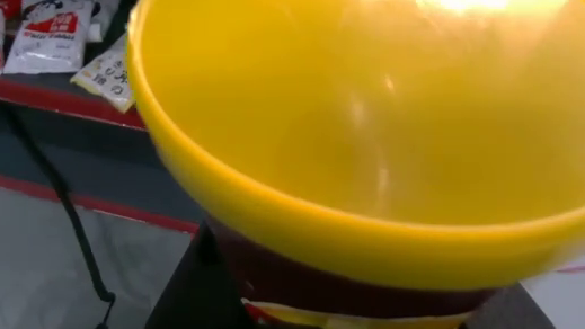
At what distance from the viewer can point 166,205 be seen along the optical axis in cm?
98.8

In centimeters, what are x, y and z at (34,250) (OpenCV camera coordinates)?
(-71.3, 23.9, 103.4)

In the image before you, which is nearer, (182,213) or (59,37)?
(59,37)

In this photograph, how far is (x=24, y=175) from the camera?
1010 mm

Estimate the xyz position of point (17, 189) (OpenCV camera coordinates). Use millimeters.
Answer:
(-759, 70, 1034)

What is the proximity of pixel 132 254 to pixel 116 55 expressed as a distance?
0.597m

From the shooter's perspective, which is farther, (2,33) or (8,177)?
(8,177)

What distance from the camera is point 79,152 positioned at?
1045 mm

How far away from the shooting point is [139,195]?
99.7 centimetres

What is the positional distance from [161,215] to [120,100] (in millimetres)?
429

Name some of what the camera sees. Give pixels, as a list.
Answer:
- yellow lid (390, 110)

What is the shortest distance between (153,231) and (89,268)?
0.190 metres

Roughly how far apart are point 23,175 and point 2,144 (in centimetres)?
12.3

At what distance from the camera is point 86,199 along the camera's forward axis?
0.993 m

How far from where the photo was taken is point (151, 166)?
3.403ft

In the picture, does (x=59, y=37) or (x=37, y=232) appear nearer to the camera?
(x=59, y=37)

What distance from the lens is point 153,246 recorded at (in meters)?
1.052

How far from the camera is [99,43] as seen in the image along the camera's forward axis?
0.708 meters
